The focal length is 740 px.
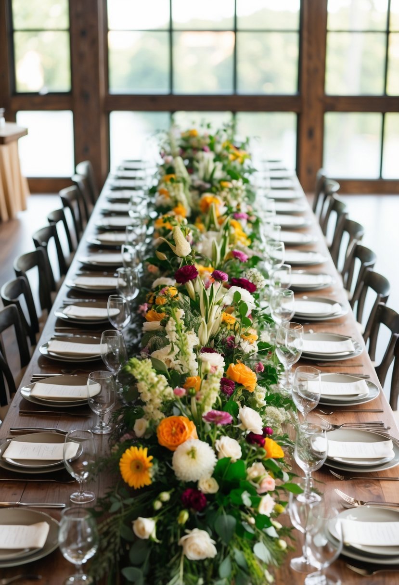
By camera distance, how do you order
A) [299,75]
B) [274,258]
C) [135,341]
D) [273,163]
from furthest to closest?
1. [299,75]
2. [273,163]
3. [274,258]
4. [135,341]

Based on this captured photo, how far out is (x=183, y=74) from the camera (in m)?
8.26

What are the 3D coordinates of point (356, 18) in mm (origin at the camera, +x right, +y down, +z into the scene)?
(1721, -2997, 8141)

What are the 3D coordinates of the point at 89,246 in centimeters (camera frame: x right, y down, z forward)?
(-61, -25, 411)

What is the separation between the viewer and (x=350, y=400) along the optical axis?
2.36m

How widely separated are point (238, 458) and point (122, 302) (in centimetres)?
104

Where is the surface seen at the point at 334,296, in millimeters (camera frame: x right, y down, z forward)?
(613, 19, 3375)

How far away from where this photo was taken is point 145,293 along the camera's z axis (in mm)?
2973

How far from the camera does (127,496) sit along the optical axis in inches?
64.9

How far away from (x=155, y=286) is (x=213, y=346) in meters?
0.56

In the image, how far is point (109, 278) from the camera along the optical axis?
139 inches

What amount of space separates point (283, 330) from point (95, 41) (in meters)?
6.42

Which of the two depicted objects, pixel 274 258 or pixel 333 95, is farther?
pixel 333 95

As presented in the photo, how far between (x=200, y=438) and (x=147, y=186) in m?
3.67

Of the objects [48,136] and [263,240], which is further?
[48,136]

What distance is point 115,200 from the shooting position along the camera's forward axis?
17.1 feet

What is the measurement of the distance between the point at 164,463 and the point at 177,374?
0.80 feet

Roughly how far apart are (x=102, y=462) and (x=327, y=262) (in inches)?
94.3

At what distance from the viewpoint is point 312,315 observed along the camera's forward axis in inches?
122

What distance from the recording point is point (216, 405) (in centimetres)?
180

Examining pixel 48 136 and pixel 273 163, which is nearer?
pixel 273 163

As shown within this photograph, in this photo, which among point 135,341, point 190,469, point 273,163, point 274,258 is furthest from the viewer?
point 273,163

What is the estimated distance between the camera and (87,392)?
1988mm
